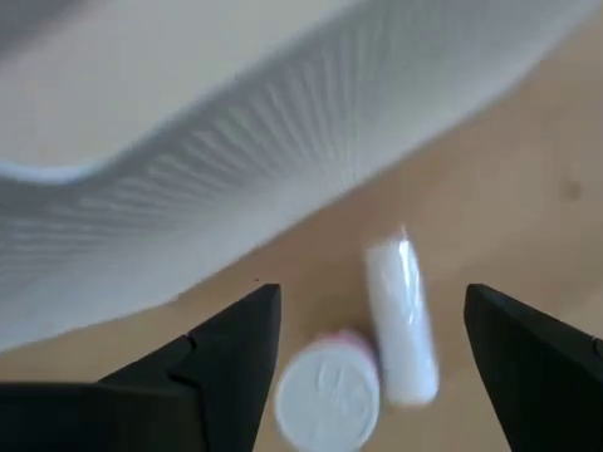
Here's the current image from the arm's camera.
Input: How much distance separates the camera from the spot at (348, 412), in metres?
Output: 0.148 metres.
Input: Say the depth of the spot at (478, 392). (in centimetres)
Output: 21.0 centimetres.
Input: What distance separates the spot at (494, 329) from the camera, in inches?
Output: 3.3 inches.
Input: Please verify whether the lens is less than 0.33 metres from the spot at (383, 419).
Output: Yes.
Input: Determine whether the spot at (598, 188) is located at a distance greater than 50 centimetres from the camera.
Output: No.
